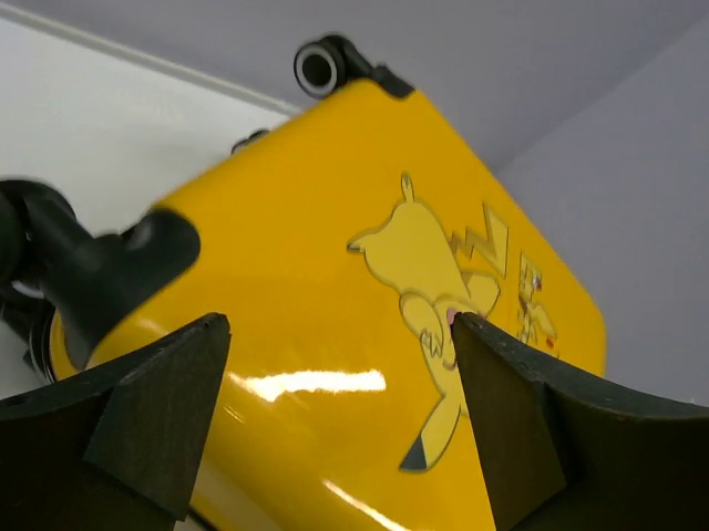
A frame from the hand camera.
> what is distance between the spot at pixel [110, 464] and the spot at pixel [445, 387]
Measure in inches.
about 9.0 inches
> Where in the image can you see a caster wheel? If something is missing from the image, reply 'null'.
[318, 66]
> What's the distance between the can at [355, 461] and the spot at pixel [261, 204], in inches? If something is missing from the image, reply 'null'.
null
